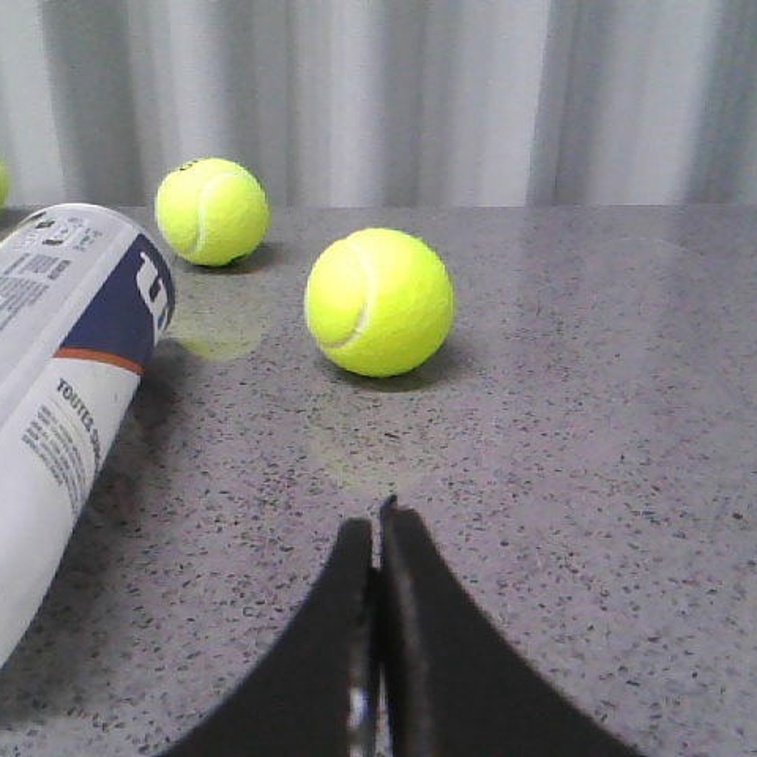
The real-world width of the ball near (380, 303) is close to 6 centimeters.
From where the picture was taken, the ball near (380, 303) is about 32 centimeters away.
